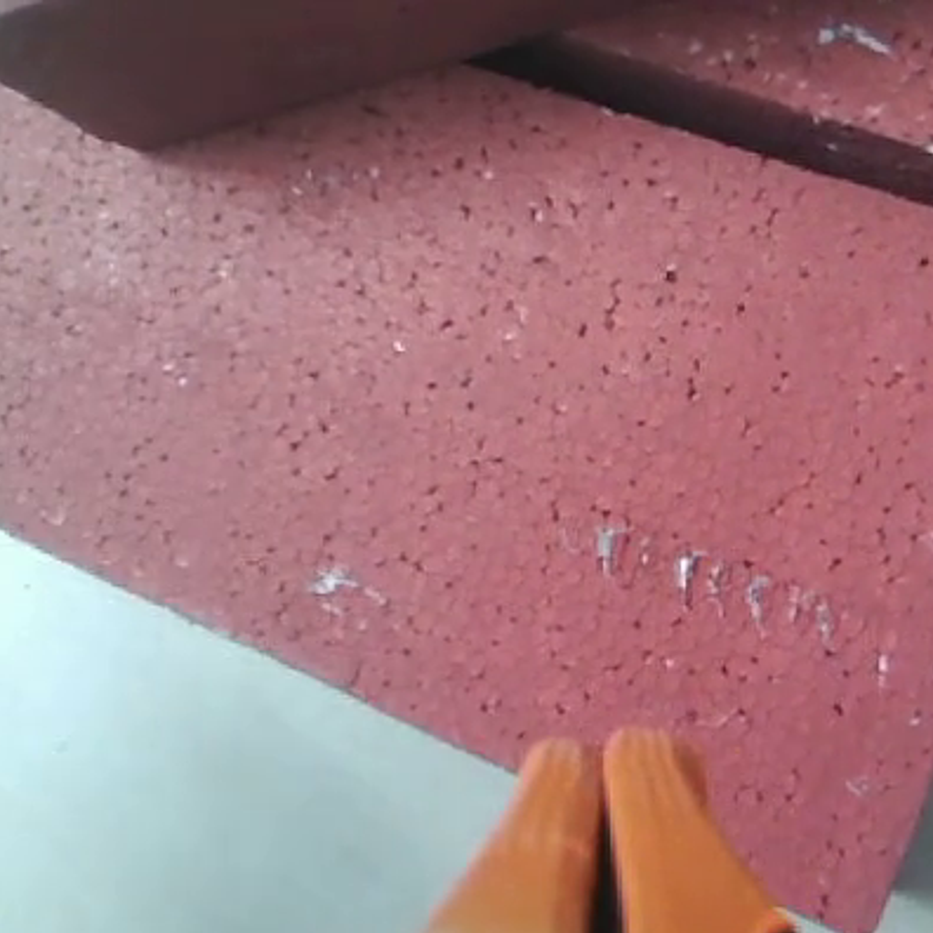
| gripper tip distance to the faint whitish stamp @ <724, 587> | 8.0 centimeters |
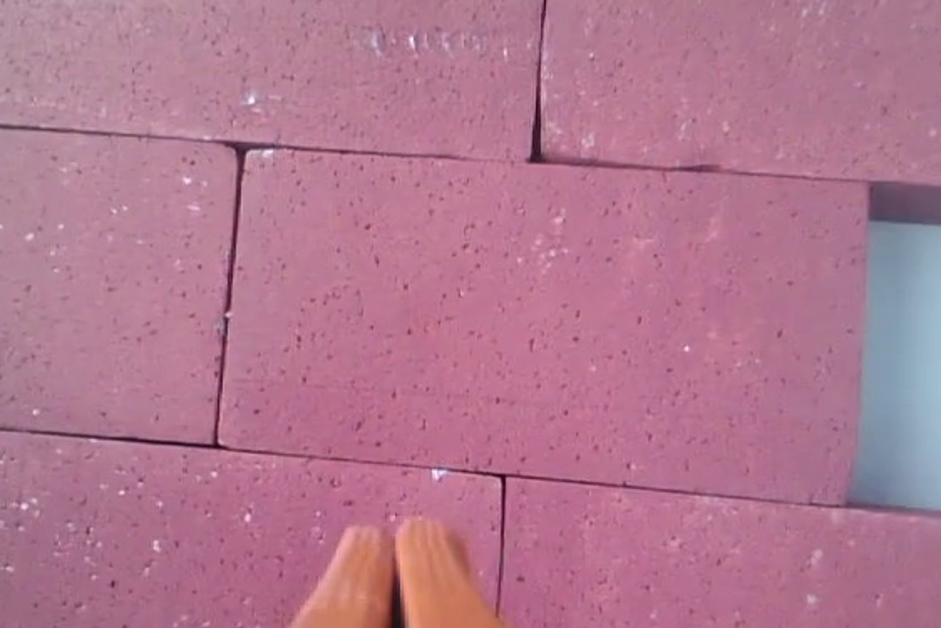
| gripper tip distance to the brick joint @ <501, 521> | 19.4 centimeters |
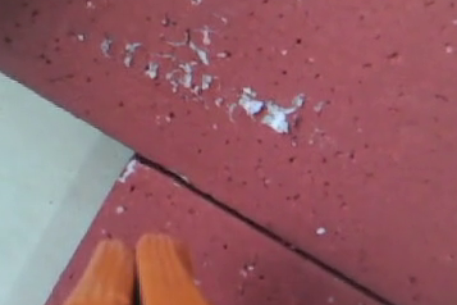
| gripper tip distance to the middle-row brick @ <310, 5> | 8.6 centimeters |
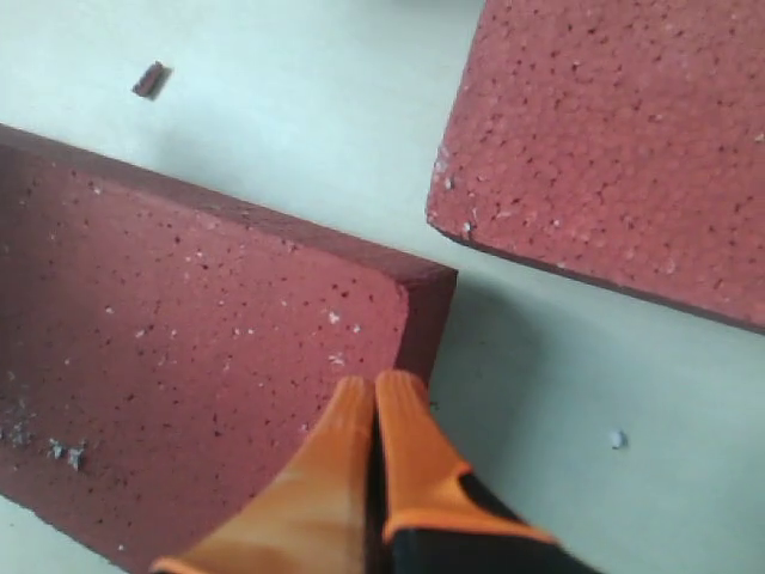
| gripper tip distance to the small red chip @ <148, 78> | 21.0 centimeters |
